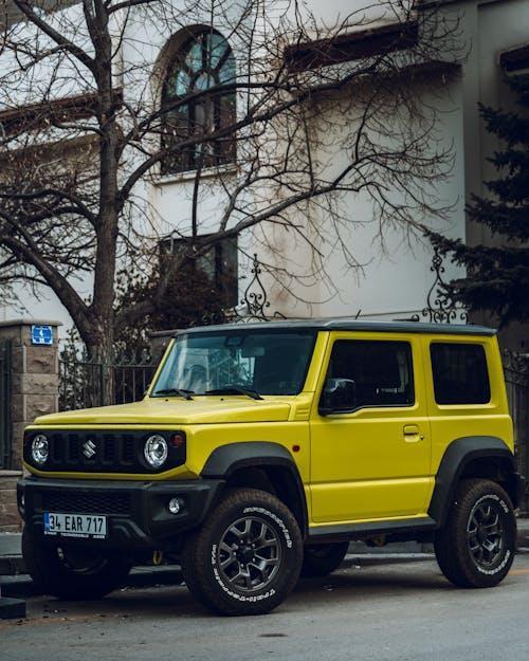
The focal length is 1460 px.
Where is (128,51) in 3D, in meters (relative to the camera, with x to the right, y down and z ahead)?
(-2.74, -5.62, 29.39)

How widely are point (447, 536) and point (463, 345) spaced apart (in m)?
1.57

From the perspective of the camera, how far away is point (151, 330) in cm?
2636

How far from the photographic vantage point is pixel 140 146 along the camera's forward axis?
1855cm

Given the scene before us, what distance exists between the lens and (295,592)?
1106 cm

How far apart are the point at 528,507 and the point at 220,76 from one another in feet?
38.7

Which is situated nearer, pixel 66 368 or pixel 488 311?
pixel 66 368

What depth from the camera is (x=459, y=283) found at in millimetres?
21859

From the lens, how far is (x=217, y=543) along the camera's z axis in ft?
30.8

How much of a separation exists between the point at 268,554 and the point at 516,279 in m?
12.7

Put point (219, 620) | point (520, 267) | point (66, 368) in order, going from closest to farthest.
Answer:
point (219, 620) → point (66, 368) → point (520, 267)

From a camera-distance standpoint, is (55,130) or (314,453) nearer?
(314,453)

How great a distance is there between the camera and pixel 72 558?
408 inches

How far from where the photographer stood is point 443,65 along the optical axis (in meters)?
25.3

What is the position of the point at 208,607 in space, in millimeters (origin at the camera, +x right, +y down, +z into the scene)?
(-359, 1792, 9438)

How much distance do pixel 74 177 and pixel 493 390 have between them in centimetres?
866

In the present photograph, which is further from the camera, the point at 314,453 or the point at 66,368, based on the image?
the point at 66,368

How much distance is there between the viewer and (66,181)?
20000 mm

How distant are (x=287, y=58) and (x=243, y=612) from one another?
33.4 ft

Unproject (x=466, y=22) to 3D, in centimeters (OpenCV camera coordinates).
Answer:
(363, -554, 2627)

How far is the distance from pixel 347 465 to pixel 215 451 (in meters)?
1.19

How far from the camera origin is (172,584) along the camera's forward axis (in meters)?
11.8

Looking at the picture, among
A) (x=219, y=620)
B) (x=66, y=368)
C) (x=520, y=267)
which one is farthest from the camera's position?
(x=520, y=267)
